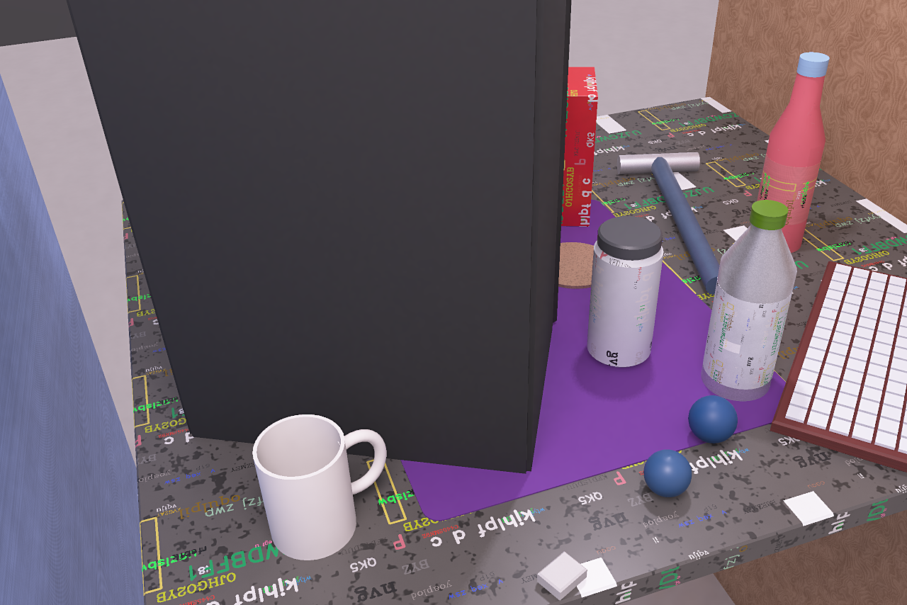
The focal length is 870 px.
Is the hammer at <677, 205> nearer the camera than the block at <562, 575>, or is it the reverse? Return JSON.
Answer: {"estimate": "block"}
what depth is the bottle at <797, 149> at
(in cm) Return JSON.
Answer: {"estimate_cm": 96.8}
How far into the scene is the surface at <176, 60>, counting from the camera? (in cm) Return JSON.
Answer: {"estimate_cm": 59.6}
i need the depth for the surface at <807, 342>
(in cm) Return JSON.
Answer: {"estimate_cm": 88.4}
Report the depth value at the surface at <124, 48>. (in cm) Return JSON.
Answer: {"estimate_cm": 59.8}
